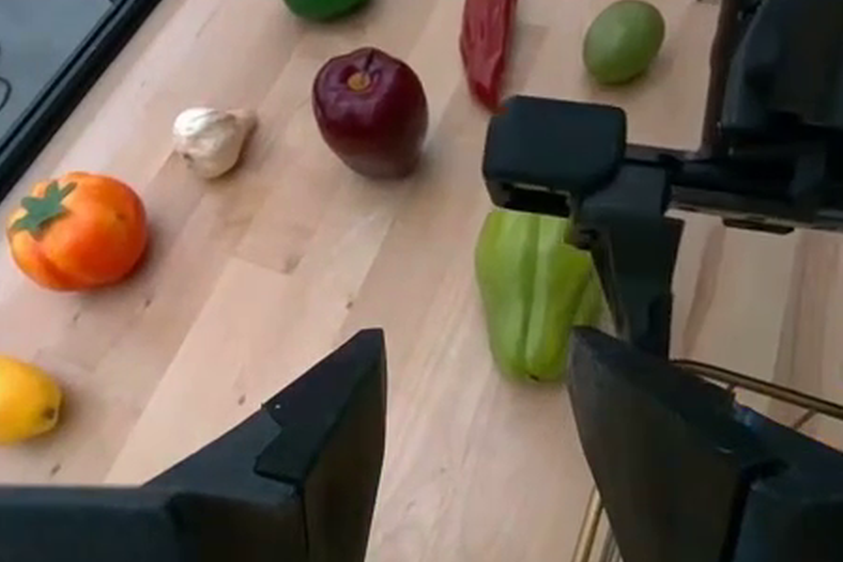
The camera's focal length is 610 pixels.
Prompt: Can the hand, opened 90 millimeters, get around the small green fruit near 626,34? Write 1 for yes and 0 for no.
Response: 1

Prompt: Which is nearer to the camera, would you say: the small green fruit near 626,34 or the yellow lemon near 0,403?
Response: yellow lemon

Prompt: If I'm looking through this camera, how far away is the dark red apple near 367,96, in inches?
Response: 14

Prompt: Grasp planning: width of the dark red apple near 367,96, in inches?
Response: 3

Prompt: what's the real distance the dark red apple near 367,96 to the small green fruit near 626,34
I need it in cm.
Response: 18

